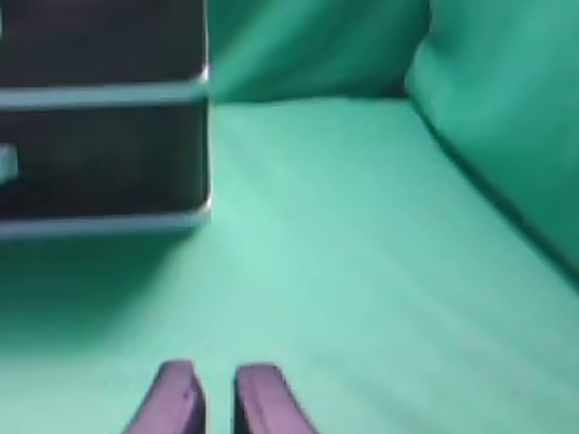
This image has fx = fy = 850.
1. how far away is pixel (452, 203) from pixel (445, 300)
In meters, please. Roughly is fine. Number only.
0.11
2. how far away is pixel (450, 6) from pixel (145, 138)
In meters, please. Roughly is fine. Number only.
0.28
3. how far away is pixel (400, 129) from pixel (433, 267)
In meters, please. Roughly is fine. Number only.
0.19
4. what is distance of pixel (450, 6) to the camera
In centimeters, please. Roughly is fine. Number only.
65
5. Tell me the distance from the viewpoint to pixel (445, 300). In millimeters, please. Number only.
474
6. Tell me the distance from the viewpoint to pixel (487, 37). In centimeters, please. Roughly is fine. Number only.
59
